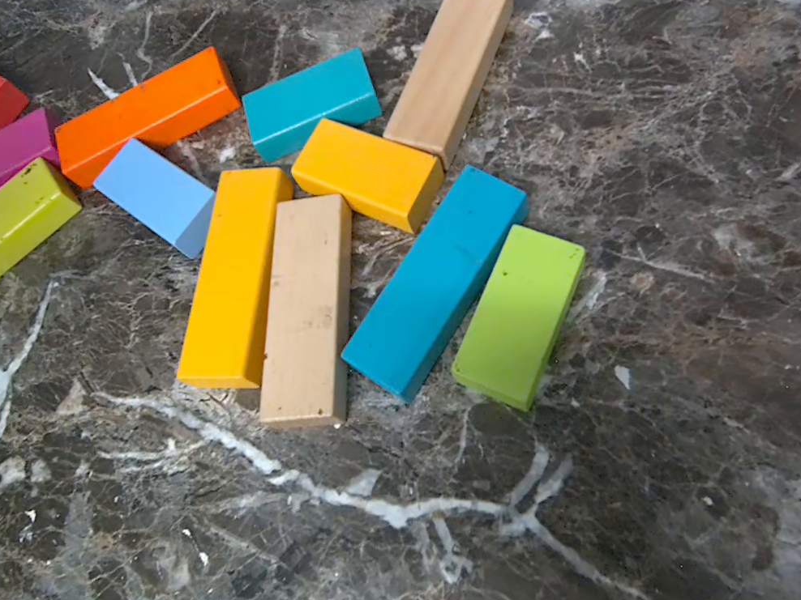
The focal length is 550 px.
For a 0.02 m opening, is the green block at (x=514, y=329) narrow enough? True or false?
False

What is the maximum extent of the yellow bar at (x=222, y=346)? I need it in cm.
~9.2 cm

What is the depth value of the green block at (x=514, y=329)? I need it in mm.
~199 mm

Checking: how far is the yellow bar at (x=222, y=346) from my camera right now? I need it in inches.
~8.6 in

